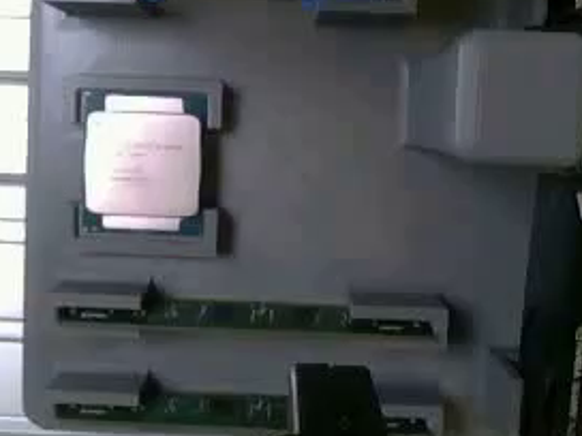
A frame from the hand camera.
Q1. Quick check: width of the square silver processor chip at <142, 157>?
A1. 4.3 cm

